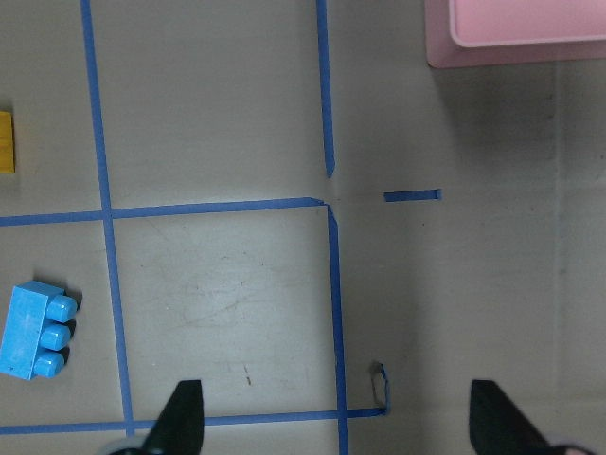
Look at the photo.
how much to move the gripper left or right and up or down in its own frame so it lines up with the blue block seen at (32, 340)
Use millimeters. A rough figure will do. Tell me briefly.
You'd move 298 mm to the left and 91 mm down.

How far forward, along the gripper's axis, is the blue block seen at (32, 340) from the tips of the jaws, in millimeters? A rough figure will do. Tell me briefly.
283 mm along the approach axis.

